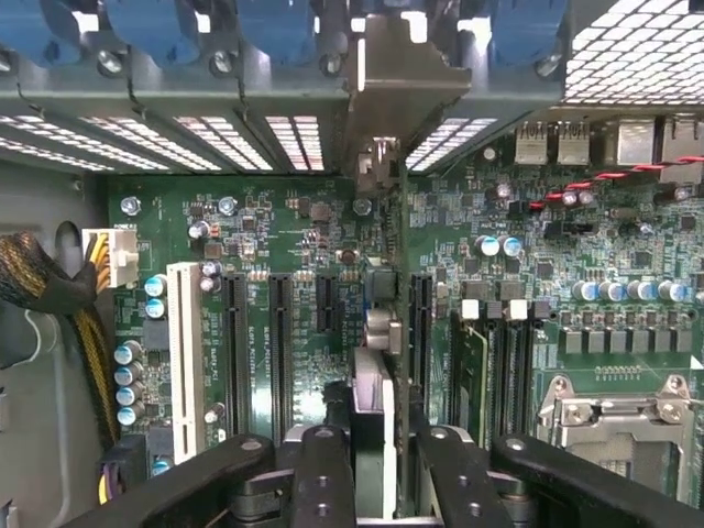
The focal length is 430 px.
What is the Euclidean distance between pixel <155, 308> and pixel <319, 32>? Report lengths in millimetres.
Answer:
143
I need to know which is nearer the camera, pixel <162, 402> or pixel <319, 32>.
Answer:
pixel <319, 32>
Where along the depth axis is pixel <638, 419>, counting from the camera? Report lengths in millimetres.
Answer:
198
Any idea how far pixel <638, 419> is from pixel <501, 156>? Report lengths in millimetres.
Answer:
137
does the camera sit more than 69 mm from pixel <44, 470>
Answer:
Yes
